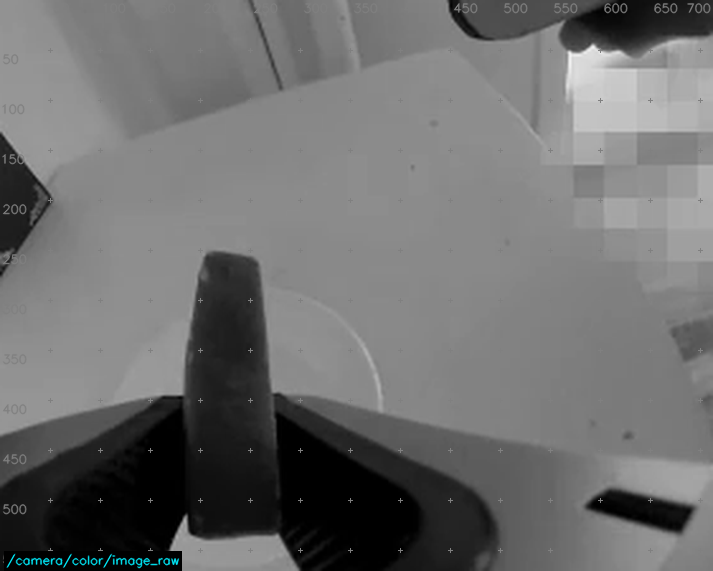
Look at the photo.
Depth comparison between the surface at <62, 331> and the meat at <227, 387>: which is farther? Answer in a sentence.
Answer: Of the surface at <62, 331> and the meat at <227, 387>, the more remote from the camera is the surface at <62, 331>.
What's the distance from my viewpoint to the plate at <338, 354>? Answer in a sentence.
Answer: The distance between the lens and the plate at <338, 354> is 21.4 cm.
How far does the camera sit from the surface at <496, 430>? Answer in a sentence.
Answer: The estimated depth of the surface at <496, 430> from the camera is 18.8 cm.
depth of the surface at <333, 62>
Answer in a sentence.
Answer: The surface at <333, 62> sits 73.4 cm from the camera.
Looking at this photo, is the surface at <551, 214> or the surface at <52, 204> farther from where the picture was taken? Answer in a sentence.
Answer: Of the surface at <551, 214> and the surface at <52, 204>, the camera is farther from the surface at <52, 204>.
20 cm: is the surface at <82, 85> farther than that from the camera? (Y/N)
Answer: Y
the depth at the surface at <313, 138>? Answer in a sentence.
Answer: The camera sees the surface at <313, 138> at a depth of 36.4 cm.
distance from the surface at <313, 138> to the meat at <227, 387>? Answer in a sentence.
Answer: The surface at <313, 138> and the meat at <227, 387> are 32.4 cm apart.
